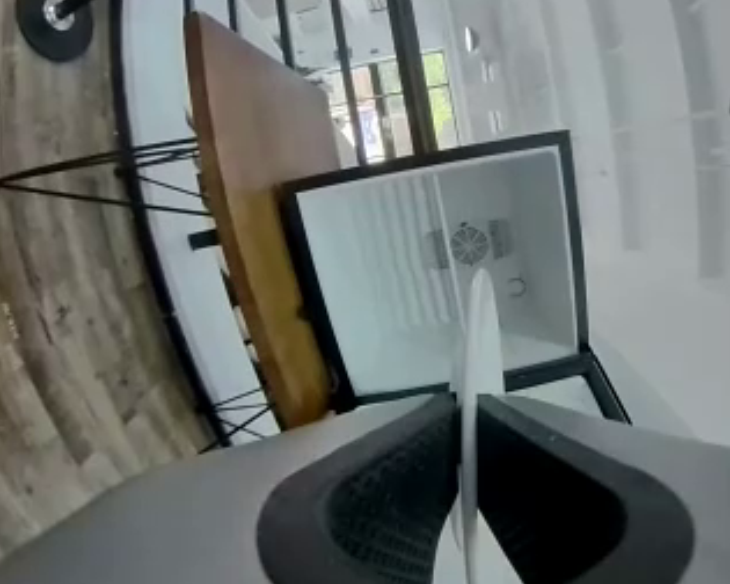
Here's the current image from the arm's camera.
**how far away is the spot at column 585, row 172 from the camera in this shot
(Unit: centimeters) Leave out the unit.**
413.1

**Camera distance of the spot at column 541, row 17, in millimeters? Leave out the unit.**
3523

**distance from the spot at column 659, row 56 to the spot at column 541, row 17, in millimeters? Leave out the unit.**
1873

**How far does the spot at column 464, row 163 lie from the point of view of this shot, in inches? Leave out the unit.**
21.7

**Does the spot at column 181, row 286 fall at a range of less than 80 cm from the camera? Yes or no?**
no

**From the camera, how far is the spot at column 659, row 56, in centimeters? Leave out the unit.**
244.1

